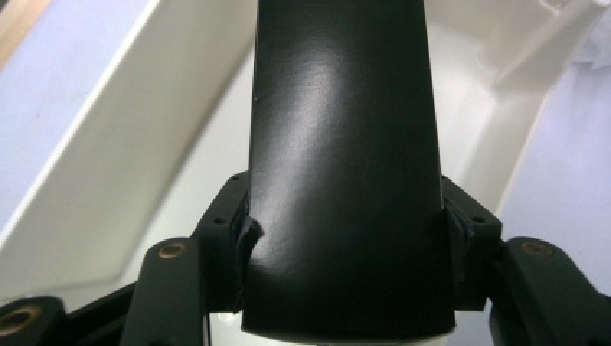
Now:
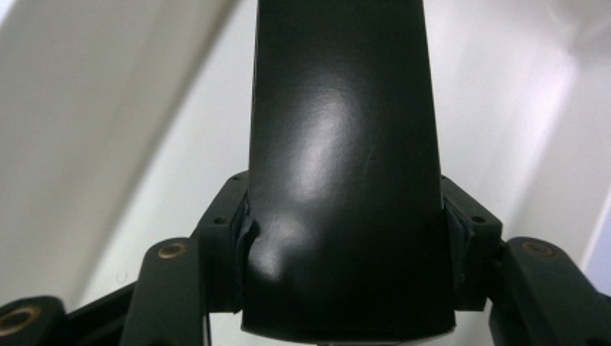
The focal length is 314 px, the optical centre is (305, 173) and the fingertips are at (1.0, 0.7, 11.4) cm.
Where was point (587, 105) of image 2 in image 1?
[501, 129]
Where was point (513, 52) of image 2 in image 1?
[449, 89]
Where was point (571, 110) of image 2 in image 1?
[491, 132]
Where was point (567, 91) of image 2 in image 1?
[488, 119]
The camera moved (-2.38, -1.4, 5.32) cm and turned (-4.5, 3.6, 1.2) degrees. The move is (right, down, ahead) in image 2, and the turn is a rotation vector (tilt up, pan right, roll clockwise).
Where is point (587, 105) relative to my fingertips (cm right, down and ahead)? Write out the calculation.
Same point in image 1: (501, 129)
Lens distortion: small
Without the rotation = (501, 129) rotated by (4.5, -3.6, -1.2) degrees = (476, 102)
Disparity in x = 476 - 587 = -111 px
Pixels from centre = 476 - 305 = 171 px
Depth = (focal length * move right - pixels from centre * move ahead) / disparity = (314 * (-2.38) - 171 * 5.32) / (-111) = (-747.32 - 909.72) / (-111) = -1657.04 / (-111) = 14.9 cm
Right of the camera = (x - centre x) * depth / focal length = (587 - 305) * 14.9 / 314 = 13.4 cm
Down from the camera = (y - centre y) * depth / focal length = (105 - 173) * 14.9 / 314 = -3.2 cm
Offset = (right, down, depth) - fingertips = (13.4, -3.2, 14.9) - (1.0, 0.7, 11.4) = (12.4, -3.9, 3.5) cm
Is that point where the fingertips would close? no
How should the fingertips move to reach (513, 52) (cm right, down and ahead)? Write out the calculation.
Same point in image 1: (449, 89)
Lens distortion: small
Without the rotation = (449, 89) rotated by (4.5, -3.6, -1.2) degrees = (427, 62)
Disparity in x = 427 - 513 = -86 px
Pixels from centre = 427 - 305 = 122 px
Depth = (focal length * move right - pixels from centre * move ahead) / disparity = (314 * (-2.38) - 122 * 5.32) / (-86) = (-747.32 - 649.04) / (-86) = -1396.36 / (-86) = 16.2 cm
Right of the camera = (x - centre x) * depth / focal length = (513 - 305) * 16.2 / 314 = 10.7 cm
Down from the camera = (y - centre y) * depth / focal length = (52 - 173) * 16.2 / 314 = -6.2 cm
Offset = (right, down, depth) - fingertips = (10.7, -6.2, 16.2) - (1.0, 0.7, 11.4) = (9.7, -6.9, 4.8) cm
Is that point where the fingertips would close? no
